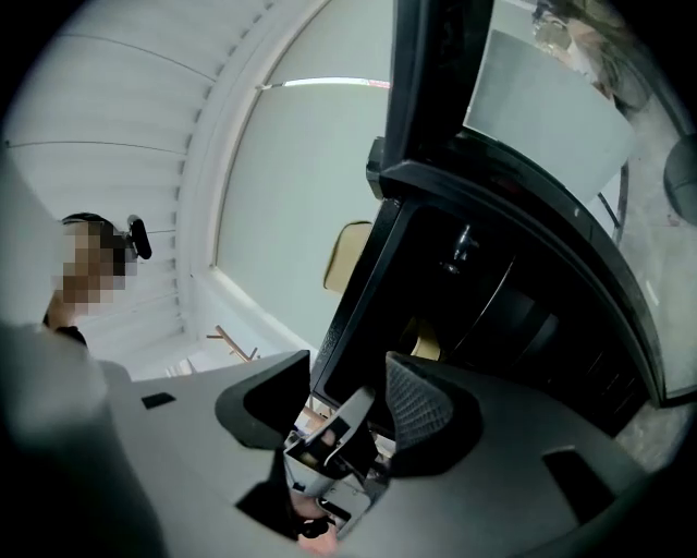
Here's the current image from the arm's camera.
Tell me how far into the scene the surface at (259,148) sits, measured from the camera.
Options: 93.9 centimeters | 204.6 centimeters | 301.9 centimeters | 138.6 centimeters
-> 93.9 centimeters
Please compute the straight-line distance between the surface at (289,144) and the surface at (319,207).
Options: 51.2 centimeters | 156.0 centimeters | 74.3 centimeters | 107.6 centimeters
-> 51.2 centimeters
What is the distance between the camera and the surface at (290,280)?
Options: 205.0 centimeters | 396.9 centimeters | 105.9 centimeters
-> 105.9 centimeters
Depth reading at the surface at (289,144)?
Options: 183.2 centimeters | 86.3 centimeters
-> 86.3 centimeters
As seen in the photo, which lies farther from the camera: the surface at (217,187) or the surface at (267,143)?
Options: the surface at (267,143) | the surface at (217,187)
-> the surface at (217,187)
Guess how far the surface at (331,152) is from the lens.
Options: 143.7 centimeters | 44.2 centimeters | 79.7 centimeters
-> 79.7 centimeters
